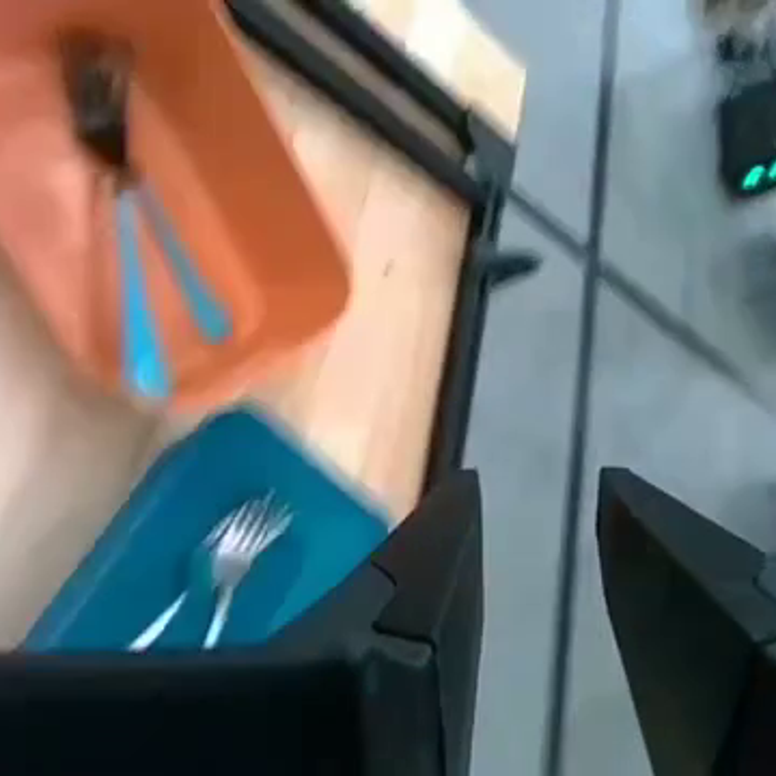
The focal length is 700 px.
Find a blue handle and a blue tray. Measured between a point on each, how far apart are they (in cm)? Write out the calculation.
Blue handle: at (208, 313), depth: about 39.8 cm
Blue tray: at (238, 462), depth: about 37.9 cm
Offset in the image plane: about 8.6 cm
Depth offset = 39.8 - 37.9 = 1.9 cm
Straight-line distance = sqrt(offset in the image plane^2 + depth offset^2) = sqrt(8.6^2 + 1.9^2) = 8.8 cm
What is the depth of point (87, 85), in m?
0.360
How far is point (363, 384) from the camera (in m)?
0.474
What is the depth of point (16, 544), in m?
0.317
